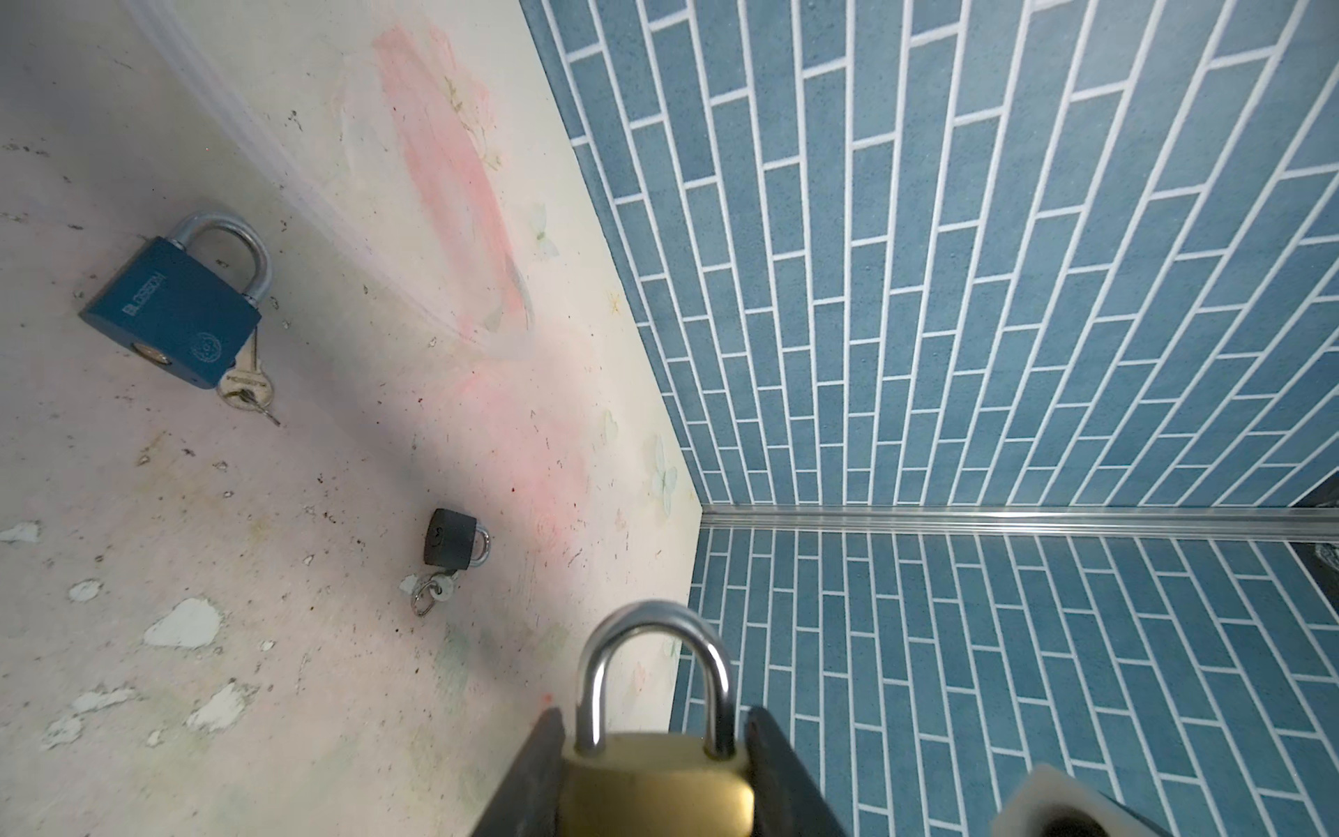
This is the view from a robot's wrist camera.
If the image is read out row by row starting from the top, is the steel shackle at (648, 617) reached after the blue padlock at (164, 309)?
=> yes
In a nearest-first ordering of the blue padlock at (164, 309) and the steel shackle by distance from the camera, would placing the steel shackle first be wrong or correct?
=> correct
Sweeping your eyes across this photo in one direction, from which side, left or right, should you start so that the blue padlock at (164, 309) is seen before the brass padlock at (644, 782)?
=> left
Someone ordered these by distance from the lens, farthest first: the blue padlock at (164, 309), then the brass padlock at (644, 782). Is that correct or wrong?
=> correct
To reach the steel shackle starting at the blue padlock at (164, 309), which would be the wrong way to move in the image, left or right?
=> left
